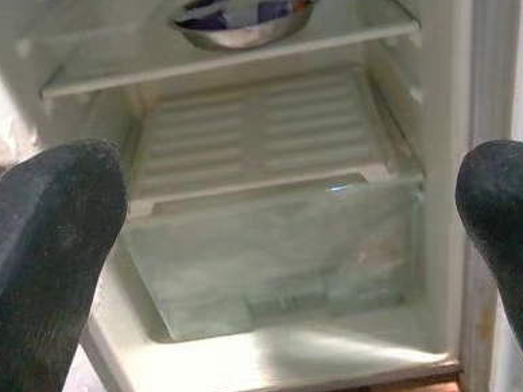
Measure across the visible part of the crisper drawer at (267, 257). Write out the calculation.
Real size ≈ 35.5 cm
Endpoints: (141, 280), (416, 232)
Size in the image = √((416 − 141)² + (280 − 232)²) = 279 px
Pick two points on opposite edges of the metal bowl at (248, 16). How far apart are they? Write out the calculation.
Real size ≈ 14.5 cm
Endpoints: (175, 28), (313, 6)
Size in the image = √((313 − 175)² + (28 − 6)²) = 140 px
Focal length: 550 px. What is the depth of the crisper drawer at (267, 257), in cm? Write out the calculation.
Depth = focal length × real size ÷ size in the image = 550 × 35.5 ÷ 279 = 70.0 cm
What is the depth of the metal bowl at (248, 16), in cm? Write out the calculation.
Depth = focal length × real size ÷ size in the image = 550 × 14.5 ÷ 140 = 57.0 cm
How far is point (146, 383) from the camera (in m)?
0.715
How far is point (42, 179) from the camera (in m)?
0.075
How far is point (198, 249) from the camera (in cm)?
68.2
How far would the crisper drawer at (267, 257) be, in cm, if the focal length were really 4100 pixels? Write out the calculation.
Depth = focal length × real size ÷ size in the image = 4100 × 35.5 ÷ 279 = 521.7 cm
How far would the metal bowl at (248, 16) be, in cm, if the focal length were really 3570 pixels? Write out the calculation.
Depth = focal length × real size ÷ size in the image = 3570 × 14.5 ÷ 140 = 369.8 cm
